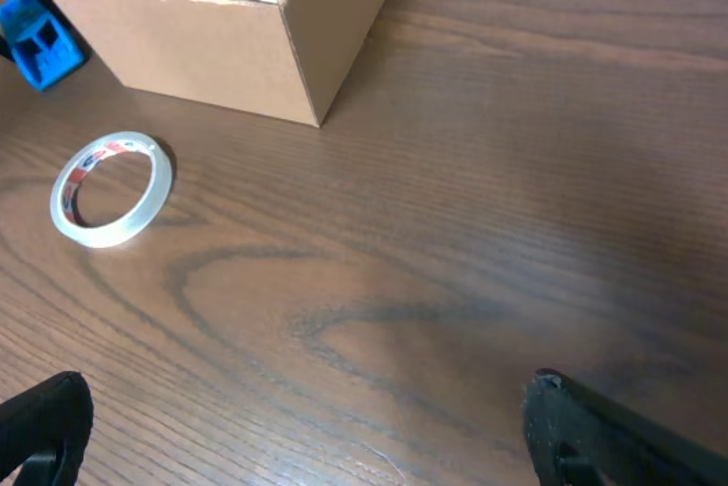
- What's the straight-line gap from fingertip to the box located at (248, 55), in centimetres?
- ~24.0 cm.
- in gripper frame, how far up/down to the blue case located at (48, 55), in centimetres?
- Up 6.1 cm.
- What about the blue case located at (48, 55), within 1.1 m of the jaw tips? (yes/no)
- Yes.
